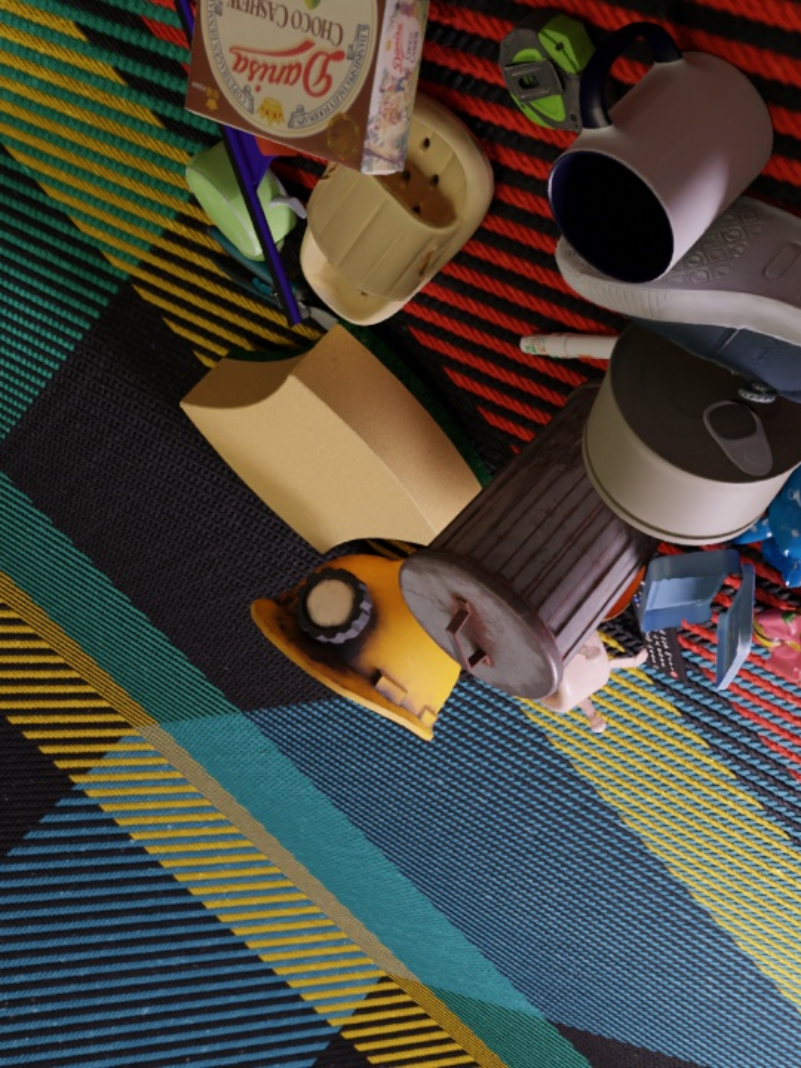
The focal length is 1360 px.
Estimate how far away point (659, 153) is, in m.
0.66
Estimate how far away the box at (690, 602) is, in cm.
97.2
